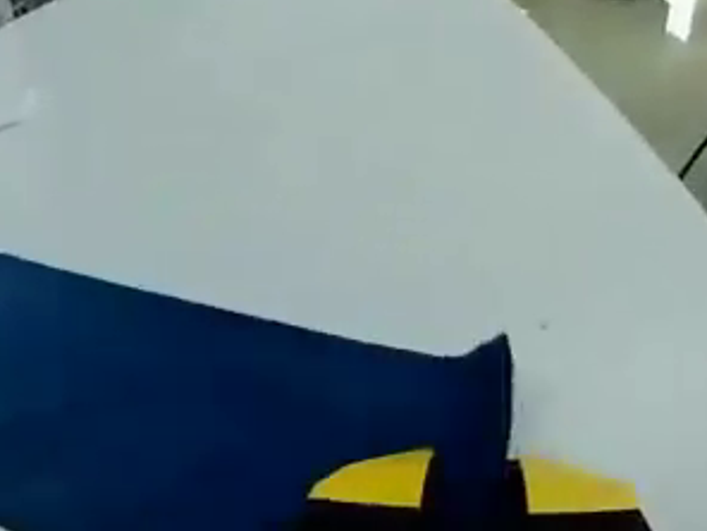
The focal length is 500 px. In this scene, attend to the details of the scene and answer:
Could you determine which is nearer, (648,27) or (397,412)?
(397,412)

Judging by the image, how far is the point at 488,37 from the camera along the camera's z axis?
0.27 metres

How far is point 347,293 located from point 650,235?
0.11 meters

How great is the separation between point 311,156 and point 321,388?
4.43 inches

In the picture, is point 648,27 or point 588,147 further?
point 648,27

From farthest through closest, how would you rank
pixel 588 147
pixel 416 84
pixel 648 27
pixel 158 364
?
pixel 648 27 > pixel 416 84 > pixel 588 147 > pixel 158 364

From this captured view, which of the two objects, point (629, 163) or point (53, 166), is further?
point (53, 166)

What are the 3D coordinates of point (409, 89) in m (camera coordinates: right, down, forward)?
(0.027, -0.090, 0.247)

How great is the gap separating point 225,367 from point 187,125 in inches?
6.15

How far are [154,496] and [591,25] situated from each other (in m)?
2.41

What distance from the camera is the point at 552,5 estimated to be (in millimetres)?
2112

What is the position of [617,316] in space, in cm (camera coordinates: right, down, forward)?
(8.5, 1.8, 15.0)

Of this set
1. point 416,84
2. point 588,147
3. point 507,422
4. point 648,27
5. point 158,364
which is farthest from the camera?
point 648,27

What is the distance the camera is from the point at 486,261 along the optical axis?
0.17 m

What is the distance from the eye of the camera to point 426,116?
23.1 cm

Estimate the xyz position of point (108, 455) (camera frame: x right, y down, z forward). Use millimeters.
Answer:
(-88, 66, 154)

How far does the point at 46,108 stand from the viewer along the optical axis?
335mm

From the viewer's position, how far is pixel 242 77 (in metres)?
0.29

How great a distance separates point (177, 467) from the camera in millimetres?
148

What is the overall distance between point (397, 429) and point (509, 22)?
0.26 metres

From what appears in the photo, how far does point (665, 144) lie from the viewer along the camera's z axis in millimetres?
1356

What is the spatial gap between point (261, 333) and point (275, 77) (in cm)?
16.8

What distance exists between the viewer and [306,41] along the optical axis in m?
0.30
